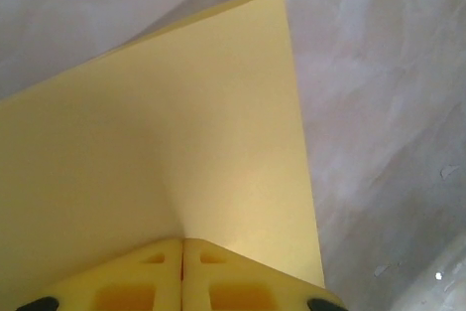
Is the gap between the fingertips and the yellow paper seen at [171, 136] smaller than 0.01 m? No
